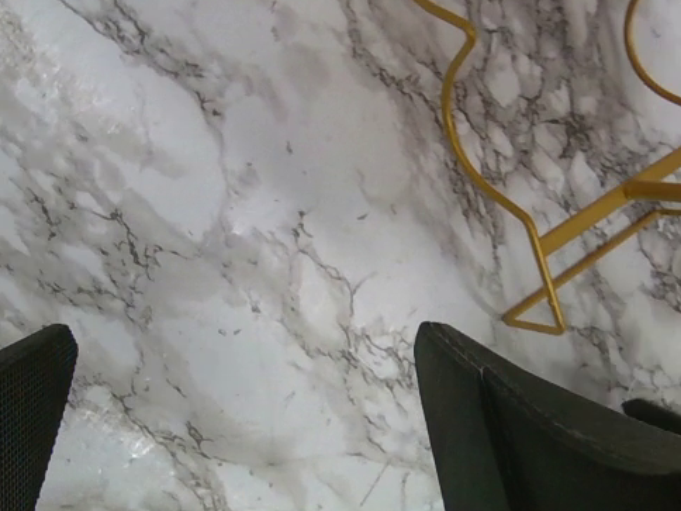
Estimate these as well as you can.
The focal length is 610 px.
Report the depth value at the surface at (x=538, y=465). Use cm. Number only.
8.7
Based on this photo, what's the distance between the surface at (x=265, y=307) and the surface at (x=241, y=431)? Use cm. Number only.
6.6
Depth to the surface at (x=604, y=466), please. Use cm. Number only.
7.1
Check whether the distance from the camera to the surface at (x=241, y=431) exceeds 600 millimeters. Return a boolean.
False
